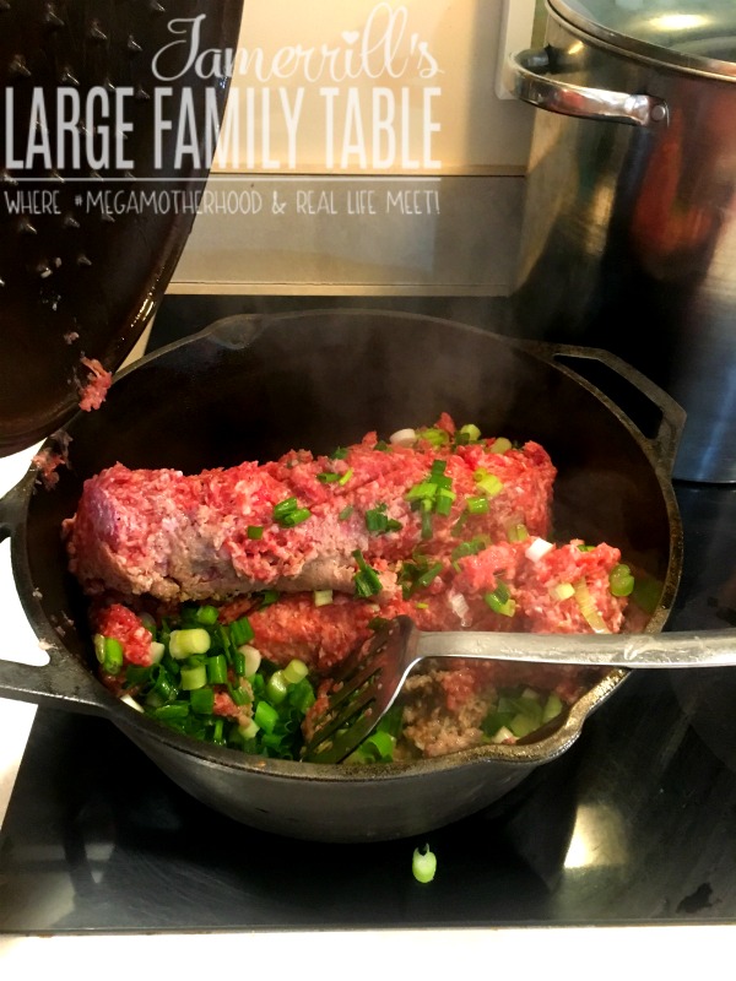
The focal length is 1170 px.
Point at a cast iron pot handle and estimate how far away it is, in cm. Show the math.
Pixel: (636, 381)
Endpoints: (519, 341), (680, 438)
Size in the image = √((680 − 519)² + (438 − 341)²) = 188 px
Physical size ≈ 10.1 cm
Depth = focal length × physical size ÷ size in the image = 1170 × 10.1 ÷ 188 = 62.9 cm
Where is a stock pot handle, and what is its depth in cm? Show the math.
Pixel: (577, 97)
Endpoints: (504, 70), (666, 122)
Size in the image = √((666 − 504)² + (122 − 70)²) = 170 px
Physical size ≈ 8.5 cm
Depth = focal length × physical size ÷ size in the image = 1170 × 8.5 ÷ 170 = 58.5 cm
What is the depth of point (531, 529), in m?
0.663
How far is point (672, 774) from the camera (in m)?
0.587
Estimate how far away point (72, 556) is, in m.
0.610
